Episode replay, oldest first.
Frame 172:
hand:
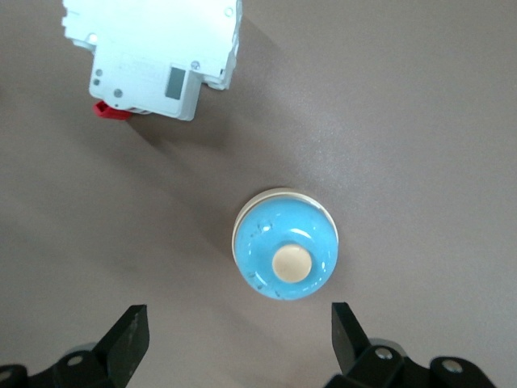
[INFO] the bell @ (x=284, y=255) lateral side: right
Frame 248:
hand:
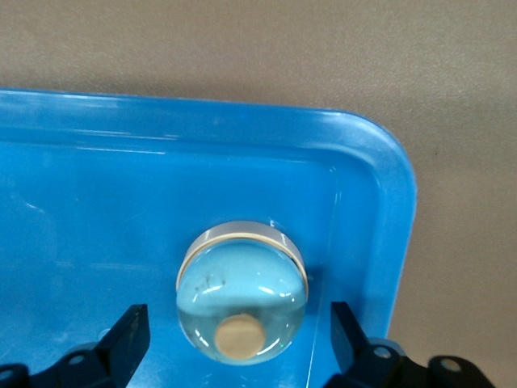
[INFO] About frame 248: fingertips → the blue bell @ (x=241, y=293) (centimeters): 4.4
